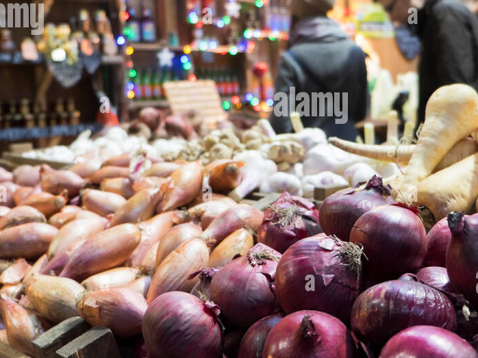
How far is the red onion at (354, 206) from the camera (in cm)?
111.2
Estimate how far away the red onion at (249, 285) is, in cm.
102.0
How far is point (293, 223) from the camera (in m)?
1.20
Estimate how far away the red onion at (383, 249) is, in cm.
98.3
